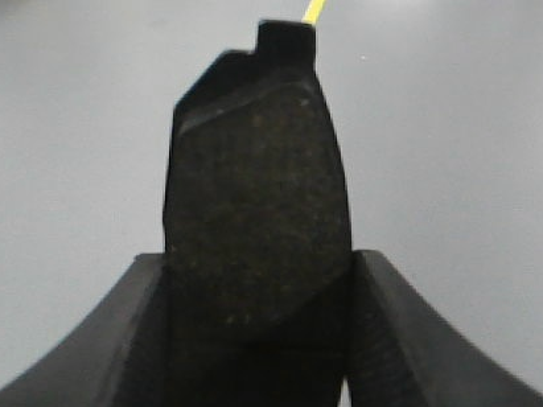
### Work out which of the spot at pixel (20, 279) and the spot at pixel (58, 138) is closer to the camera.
The spot at pixel (20, 279)

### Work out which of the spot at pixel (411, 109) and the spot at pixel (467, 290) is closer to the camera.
The spot at pixel (467, 290)

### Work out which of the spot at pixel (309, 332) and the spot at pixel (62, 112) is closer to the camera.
The spot at pixel (309, 332)

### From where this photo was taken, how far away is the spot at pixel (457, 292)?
Around 1.50 m

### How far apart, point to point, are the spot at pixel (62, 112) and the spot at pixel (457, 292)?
Around 1.34 m

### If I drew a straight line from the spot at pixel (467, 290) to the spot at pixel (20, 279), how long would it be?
Around 1.02 m

